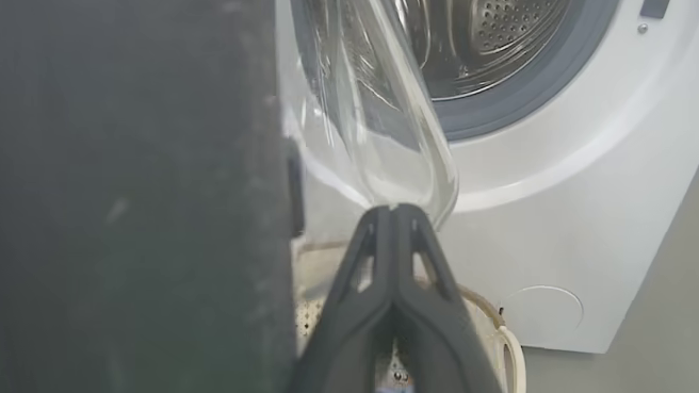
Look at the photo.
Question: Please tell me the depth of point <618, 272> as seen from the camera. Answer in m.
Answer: About 0.577 meters from the camera.

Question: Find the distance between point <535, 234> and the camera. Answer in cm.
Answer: About 56.2 centimeters from the camera.

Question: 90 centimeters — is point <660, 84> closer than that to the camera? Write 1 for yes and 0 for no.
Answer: 1

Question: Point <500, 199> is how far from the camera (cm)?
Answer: It's 54.6 centimeters away.

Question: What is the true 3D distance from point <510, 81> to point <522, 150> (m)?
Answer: About 0.075 meters, straight-line.

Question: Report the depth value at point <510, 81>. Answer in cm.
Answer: Estimated at 49.2 centimeters.

